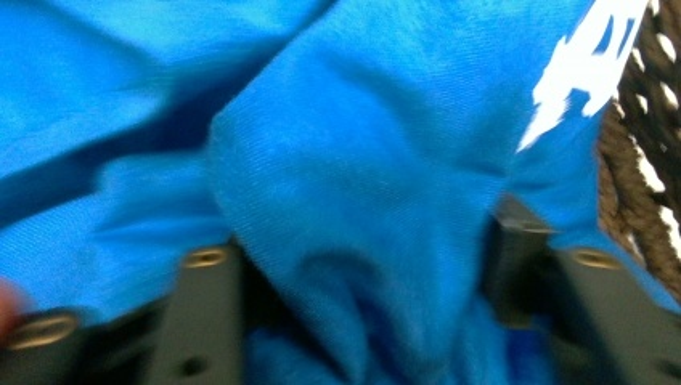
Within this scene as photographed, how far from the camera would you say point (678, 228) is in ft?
0.41
